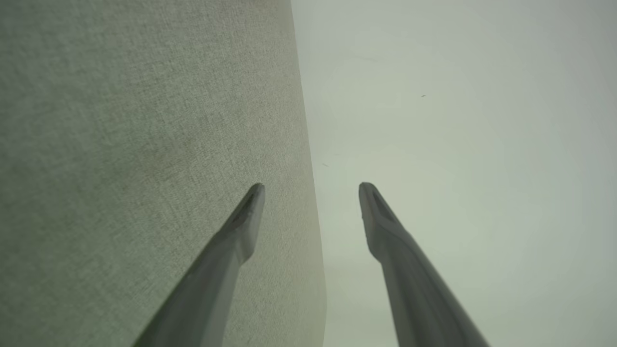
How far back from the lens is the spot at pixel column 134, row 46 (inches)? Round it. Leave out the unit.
4
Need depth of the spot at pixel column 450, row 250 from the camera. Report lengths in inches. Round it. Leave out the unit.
30
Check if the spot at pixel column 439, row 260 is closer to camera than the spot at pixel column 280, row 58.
no
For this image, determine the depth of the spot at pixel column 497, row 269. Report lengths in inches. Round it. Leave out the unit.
31
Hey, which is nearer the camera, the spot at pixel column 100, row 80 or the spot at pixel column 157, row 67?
spot at pixel column 100, row 80
